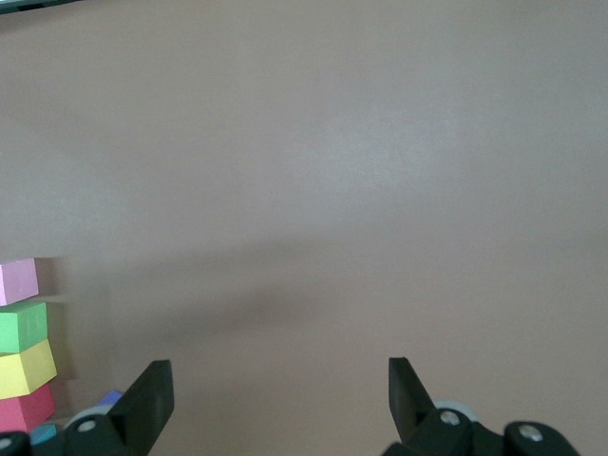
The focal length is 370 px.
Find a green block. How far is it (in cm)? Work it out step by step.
Position in the image: (24, 330)
Endpoints: (23, 302), (23, 351)
Apparent span = 351 - 302 = 49 px
Real span: about 7.2 cm
Depth = focal length * real span / apparent span = 370 * 7.2 / 49 = 54.4 cm
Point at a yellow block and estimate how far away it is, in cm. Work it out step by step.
Position in the image: (28, 370)
Endpoints: (19, 353), (31, 392)
Apparent span = sqrt((31 - 19)^2 + (392 - 353)^2) = 41 px
Real span: about 6.2 cm
Depth = focal length * real span / apparent span = 370 * 6.2 / 41 = 56.0 cm
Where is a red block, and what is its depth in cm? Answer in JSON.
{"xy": [24, 413], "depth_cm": 56.1}
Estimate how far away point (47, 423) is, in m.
0.613
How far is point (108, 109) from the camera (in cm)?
56.2
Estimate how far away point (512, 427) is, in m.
0.098
